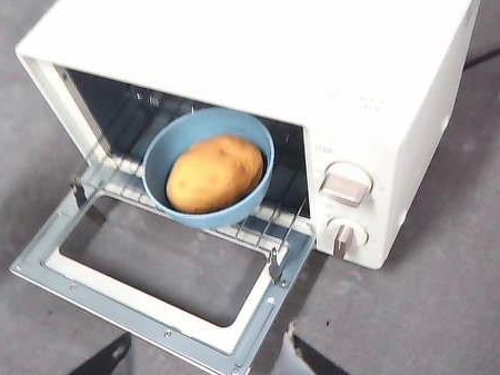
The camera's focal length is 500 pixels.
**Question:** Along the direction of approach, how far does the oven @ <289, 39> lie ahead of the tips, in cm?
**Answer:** 31 cm

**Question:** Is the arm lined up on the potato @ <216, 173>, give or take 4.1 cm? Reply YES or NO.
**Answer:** YES

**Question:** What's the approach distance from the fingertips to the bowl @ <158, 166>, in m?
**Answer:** 0.35 m

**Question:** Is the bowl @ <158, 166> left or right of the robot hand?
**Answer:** Left

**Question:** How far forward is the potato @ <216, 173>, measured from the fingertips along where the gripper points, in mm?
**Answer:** 311 mm

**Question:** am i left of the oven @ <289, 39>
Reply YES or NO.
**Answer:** YES

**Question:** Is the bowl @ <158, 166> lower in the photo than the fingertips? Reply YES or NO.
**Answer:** NO

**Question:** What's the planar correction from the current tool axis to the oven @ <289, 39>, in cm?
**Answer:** Right by 6 cm; up by 8 cm

